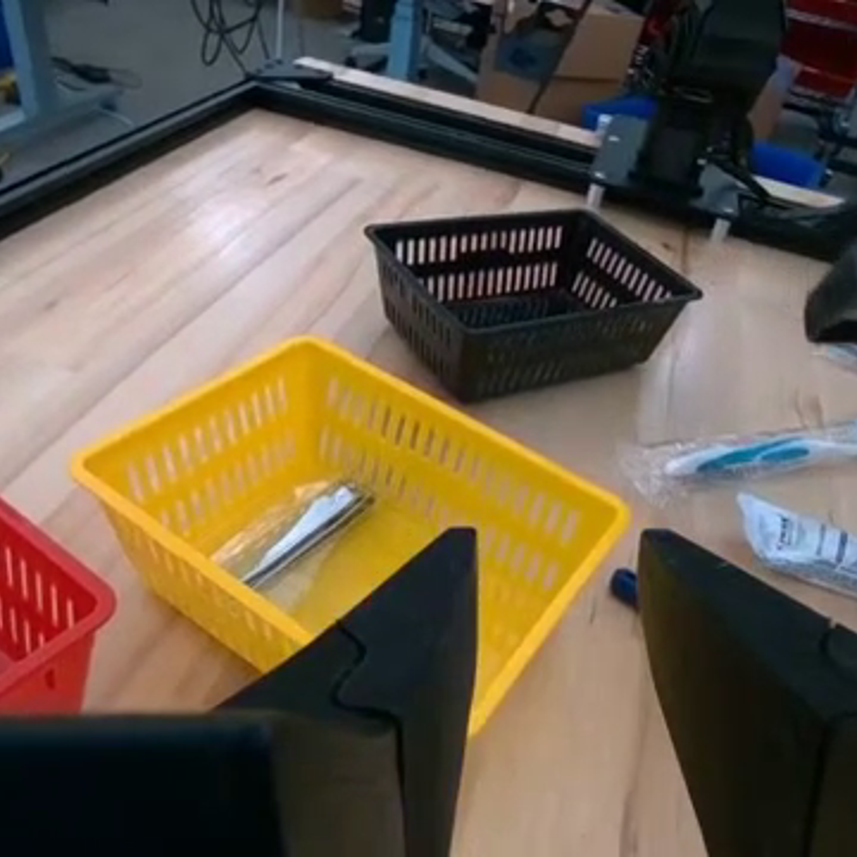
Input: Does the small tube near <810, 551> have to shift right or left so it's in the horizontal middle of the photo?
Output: left
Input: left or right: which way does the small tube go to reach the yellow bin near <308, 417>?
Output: left
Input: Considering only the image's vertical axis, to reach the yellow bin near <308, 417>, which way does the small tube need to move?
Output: up
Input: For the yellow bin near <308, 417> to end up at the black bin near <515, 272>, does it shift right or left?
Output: right
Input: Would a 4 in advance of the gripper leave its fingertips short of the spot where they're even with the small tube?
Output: Yep
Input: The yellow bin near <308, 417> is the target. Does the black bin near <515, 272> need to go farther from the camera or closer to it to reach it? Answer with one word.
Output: closer
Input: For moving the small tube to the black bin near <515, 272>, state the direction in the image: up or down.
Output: up
